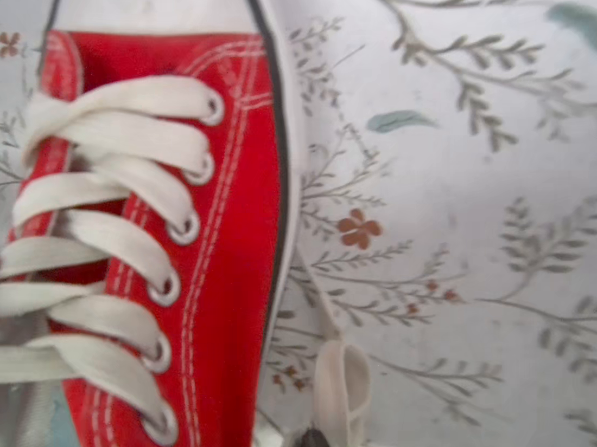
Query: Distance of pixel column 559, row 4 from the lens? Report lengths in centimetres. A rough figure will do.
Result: Measured from the camera, pixel column 559, row 4 is 14 centimetres away.
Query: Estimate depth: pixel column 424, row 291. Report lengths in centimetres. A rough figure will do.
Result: From the lens, pixel column 424, row 291 is about 13 centimetres away.
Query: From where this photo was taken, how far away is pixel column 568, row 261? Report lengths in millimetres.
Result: From where the picture was taken, pixel column 568, row 261 is about 131 millimetres away.
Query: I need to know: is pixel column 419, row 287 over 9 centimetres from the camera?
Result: yep
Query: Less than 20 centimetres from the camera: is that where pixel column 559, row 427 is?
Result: yep
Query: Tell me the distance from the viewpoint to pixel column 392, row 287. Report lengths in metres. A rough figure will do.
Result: From the viewpoint of this photo, pixel column 392, row 287 is 0.13 metres away.
